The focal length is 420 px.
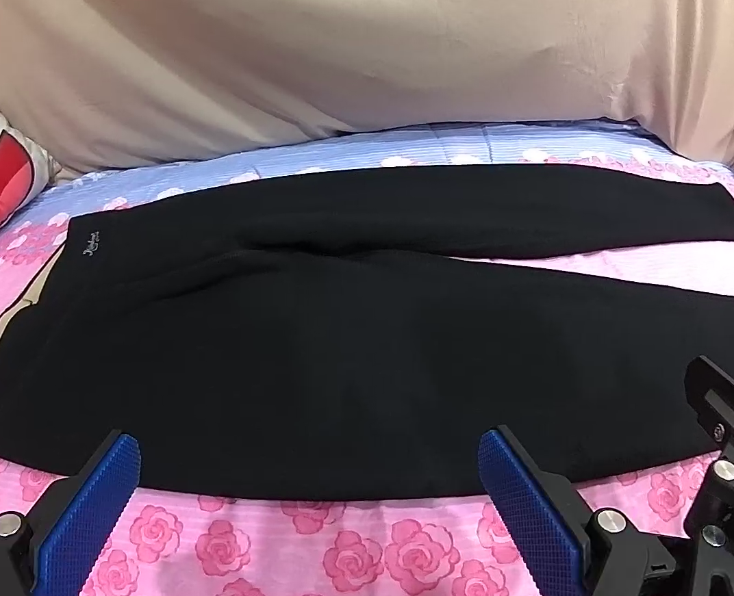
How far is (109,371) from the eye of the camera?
0.269 metres

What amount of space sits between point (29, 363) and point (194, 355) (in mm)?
160

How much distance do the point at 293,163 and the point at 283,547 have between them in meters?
0.465

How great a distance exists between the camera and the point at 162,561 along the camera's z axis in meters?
0.177

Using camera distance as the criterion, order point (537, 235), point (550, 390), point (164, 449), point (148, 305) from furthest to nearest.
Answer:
point (537, 235) > point (148, 305) > point (550, 390) > point (164, 449)

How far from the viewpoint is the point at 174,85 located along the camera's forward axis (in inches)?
18.32

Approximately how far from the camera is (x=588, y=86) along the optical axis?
47.5cm

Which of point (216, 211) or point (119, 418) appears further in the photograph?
point (216, 211)

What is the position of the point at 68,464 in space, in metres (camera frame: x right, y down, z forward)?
(-0.191, 0.109, 0.211)

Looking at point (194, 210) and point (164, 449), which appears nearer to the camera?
point (164, 449)

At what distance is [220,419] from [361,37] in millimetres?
410

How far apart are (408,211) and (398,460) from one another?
24.0 cm

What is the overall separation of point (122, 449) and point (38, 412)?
0.767ft

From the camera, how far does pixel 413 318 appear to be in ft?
0.975

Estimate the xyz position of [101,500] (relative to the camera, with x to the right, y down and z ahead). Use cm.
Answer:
(-6.1, 4.8, 7.7)

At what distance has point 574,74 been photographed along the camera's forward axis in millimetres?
456

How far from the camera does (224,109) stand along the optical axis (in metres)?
0.509

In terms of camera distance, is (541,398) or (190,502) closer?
(190,502)

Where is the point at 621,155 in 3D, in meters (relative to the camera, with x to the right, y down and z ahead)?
(0.378, -0.208, 0.518)

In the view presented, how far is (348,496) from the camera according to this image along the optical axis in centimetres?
20.6

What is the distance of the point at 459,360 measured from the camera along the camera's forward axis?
0.269m

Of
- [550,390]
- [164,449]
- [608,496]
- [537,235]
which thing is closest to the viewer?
[608,496]

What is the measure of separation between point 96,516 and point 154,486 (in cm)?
15.9
